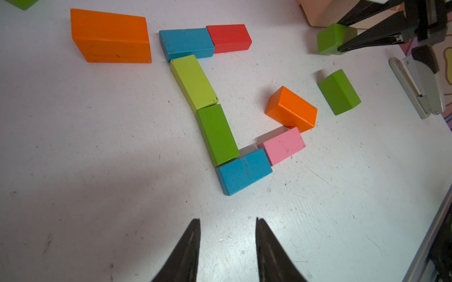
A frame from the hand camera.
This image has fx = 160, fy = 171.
sideways + vertical offset from gripper axis to the orange block seen at column 110, row 37
Report lengths in centimetres. left: 10.4 centimeters, up: 10.0 centimeters
is it lined up with the pink block seen at column 286, row 144 within 4 centimeters or not no
tool tip to the bottom blue block seen at column 240, row 172, distance please
Report lengths in centimetres. 7.6 centimeters
The top blue block seen at column 181, row 42 sideways from the fingers: how far? Report lengths in centimetres. left: 5.2 centimeters
Looking at the wrist feed, should the fingers be moved up or down to point at the top blue block seen at column 181, row 42? up
